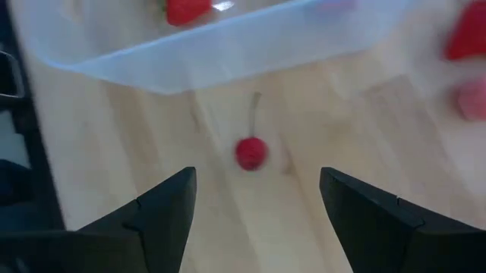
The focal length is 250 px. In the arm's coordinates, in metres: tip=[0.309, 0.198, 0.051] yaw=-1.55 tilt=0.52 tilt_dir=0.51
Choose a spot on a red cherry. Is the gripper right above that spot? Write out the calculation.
Red cherry: at (252, 150)
Going straight down, the gripper lands at: (281, 171)
Gap right in the picture ≈ -0.019 m
Gap up in the picture ≈ 0.014 m
Picture right, in the arm's axes = (cos(yaw), sin(yaw)) = (cos(-1.55), sin(-1.55)) = (0.021, -1.000)
Picture up, in the arm's axes = (-sin(yaw), cos(yaw)) = (1.000, 0.021)
Move = gap right × picture right + gap up × picture up = -0.019 × (0.021, -1.000) + 0.014 × (1.000, 0.021) = (0.014, 0.019) m
Target = tip + move = (0.309, 0.198) + (0.014, 0.019) = (0.323, 0.217) m
Length of the move = √(0.014² + 0.019²) = 0.024 m
Lined up (within 0.02 m)? 0.024 ≥ 0.02, so no
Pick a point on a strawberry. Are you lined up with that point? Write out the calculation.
Strawberry: at (187, 12)
Going straight down, the gripper lands at: (281, 171)
Gap right in the picture ≈ -0.058 m
Gap up in the picture ≈ 0.105 m
Picture right, in the arm's axes = (cos(yaw), sin(yaw)) = (cos(-1.55), sin(-1.55)) = (0.021, -1.000)
Picture up, in the arm's axes = (-sin(yaw), cos(yaw)) = (1.000, 0.021)
Move = gap right × picture right + gap up × picture up = -0.058 × (0.021, -1.000) + 0.105 × (1.000, 0.021) = (0.104, 0.060) m
Target = tip + move = (0.309, 0.198) + (0.104, 0.060) = (0.413, 0.258) m
Length of the move = √(0.104² + 0.060²) = 0.120 m
Lined up (within 0.02 m)? 0.120 ≥ 0.02, so no
